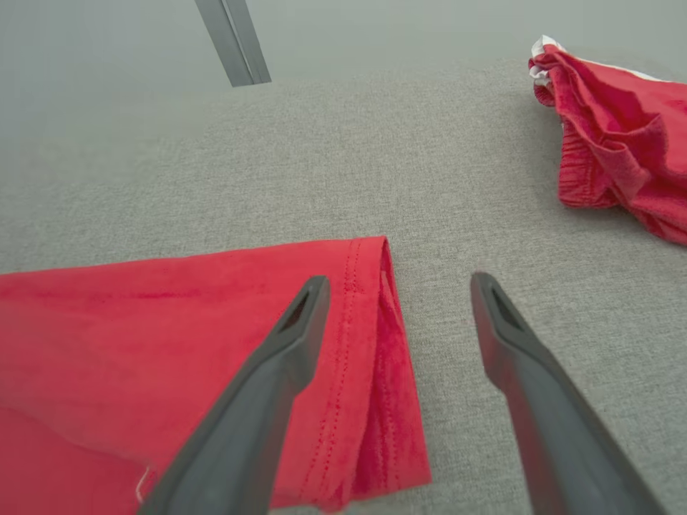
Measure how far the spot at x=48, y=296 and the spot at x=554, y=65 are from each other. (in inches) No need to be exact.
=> 13 in
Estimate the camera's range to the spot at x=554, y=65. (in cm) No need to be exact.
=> 22 cm
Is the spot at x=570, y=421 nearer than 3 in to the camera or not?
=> Yes
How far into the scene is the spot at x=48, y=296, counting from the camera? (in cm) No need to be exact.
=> 21 cm
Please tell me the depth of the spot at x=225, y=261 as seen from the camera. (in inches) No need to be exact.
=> 8 in
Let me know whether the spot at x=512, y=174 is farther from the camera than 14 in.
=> No
